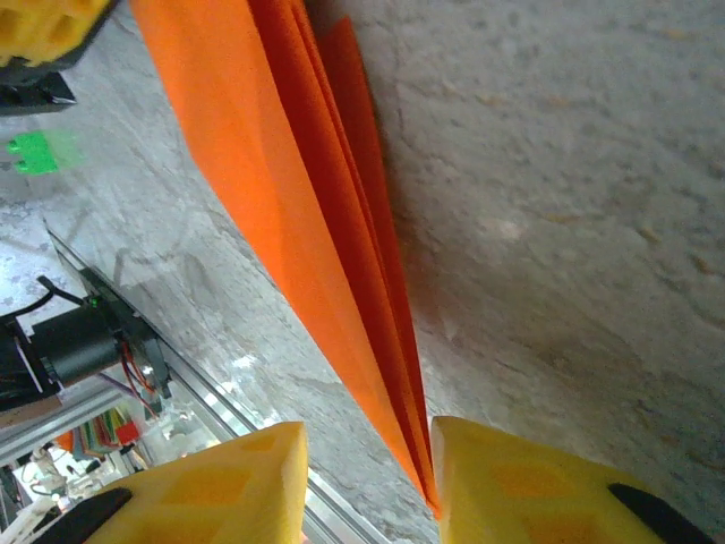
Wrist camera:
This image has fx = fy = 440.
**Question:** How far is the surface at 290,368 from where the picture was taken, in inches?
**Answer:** 6.6 in

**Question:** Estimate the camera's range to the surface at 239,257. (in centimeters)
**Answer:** 16.1 cm

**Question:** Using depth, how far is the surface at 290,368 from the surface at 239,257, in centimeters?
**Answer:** 4.6 cm

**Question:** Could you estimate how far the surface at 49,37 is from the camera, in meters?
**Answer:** 0.122 m

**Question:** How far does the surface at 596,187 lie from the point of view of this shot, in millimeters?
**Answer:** 61 mm

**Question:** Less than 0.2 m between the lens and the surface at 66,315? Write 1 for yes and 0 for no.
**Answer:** 0

